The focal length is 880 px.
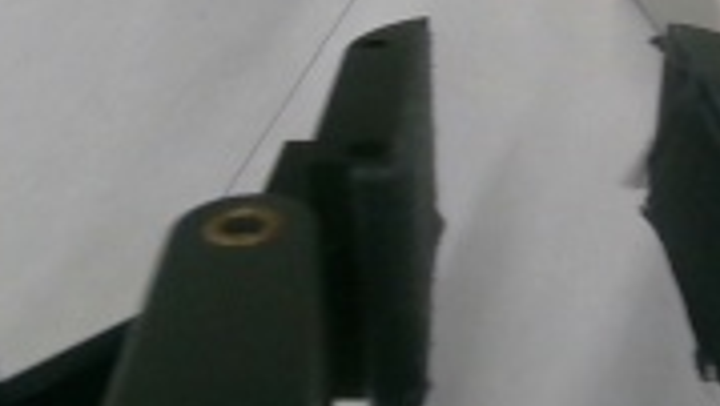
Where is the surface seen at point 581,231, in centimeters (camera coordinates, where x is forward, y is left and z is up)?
(14.5, -3.8, -0.5)

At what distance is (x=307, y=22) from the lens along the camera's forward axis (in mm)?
158

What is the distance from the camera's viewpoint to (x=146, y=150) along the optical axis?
15.3cm

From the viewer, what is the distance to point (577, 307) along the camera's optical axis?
0.465 feet

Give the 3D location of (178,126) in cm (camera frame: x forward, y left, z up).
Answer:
(15.4, 3.0, 1.3)

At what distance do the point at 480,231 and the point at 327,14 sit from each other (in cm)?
4.8

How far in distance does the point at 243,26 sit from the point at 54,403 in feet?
0.31

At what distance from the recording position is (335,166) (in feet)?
0.28

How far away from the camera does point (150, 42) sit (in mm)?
158

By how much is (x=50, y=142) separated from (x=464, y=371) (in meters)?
0.08

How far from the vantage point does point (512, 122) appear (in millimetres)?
151

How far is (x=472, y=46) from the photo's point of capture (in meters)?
0.15

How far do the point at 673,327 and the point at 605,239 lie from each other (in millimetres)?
19

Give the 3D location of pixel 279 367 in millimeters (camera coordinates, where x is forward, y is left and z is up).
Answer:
(66, 6, -12)

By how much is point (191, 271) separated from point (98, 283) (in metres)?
0.08

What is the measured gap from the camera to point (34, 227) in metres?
0.15

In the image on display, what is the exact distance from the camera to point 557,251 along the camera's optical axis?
0.14m
